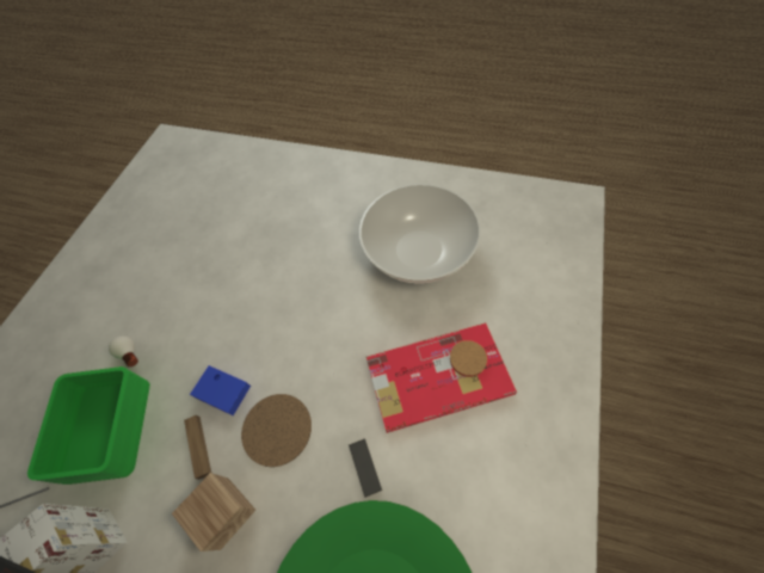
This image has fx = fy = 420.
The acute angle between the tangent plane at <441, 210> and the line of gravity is 41 degrees.
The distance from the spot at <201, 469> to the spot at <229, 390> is 10 cm.
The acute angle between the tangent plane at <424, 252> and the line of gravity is 90 degrees.
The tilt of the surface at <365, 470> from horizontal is 0 degrees.
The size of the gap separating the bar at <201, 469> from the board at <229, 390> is 2 cm.
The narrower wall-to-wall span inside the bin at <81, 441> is 9 cm.
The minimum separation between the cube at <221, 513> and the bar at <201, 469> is 2 cm.
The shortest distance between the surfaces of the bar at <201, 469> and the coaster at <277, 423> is 5 cm.
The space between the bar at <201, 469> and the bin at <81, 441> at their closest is 7 cm.
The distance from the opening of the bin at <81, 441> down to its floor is 5 cm.
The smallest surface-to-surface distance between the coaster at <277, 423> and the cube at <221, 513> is 4 cm.
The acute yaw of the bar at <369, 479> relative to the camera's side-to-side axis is 70 degrees.
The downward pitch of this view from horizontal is 59 degrees.
